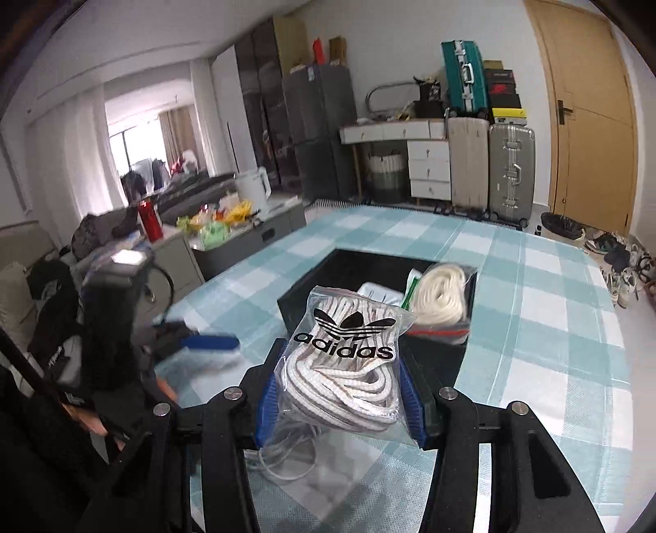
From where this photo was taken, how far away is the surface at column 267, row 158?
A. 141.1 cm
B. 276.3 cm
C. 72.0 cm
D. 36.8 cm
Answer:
B
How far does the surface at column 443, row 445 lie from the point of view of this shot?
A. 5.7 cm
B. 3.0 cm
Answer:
A
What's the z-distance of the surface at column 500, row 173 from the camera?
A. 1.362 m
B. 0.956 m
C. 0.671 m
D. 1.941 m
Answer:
A
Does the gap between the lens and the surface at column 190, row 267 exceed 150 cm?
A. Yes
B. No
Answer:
B
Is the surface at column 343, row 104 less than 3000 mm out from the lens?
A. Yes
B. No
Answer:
A
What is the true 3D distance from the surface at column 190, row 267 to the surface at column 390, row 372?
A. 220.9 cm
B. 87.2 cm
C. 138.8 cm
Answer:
B
